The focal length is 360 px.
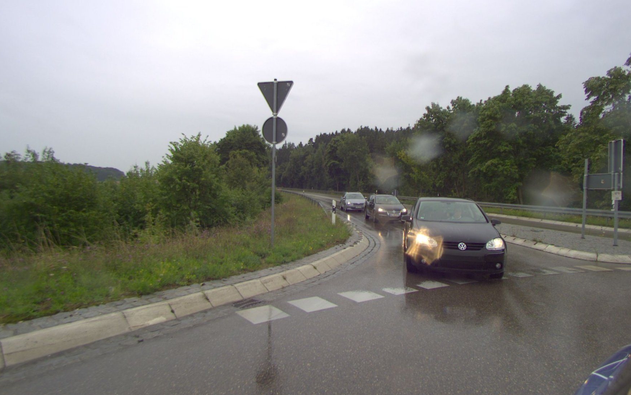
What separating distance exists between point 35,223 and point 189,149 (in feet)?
22.7

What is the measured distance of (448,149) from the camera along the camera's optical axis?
46328mm

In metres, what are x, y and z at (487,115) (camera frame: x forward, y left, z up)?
(35.32, -16.97, 7.74)

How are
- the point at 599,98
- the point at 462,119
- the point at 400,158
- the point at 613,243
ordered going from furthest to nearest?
the point at 400,158
the point at 462,119
the point at 599,98
the point at 613,243

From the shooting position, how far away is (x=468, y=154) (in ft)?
150

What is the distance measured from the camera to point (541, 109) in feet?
126

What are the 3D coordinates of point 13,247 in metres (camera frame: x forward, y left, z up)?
(10.00, 8.42, -1.33)

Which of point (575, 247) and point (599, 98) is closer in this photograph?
point (575, 247)

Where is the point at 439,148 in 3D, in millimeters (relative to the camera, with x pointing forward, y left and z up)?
(43853, -15210, 5771)

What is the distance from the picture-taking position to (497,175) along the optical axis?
36966 millimetres

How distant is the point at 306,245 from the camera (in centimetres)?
863

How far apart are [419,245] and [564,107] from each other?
125ft

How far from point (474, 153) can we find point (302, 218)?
32.9 m

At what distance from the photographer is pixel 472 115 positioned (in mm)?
41790

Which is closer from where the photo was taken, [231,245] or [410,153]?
[231,245]

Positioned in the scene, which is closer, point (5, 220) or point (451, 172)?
point (5, 220)

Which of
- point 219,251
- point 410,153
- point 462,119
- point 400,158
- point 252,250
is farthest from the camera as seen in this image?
point 400,158

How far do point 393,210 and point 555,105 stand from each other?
26.0 metres

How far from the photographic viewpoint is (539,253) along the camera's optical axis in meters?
9.44

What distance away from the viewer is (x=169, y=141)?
631 inches

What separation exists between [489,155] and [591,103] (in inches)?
446

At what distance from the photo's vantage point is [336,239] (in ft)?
32.8

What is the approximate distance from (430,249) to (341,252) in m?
2.23
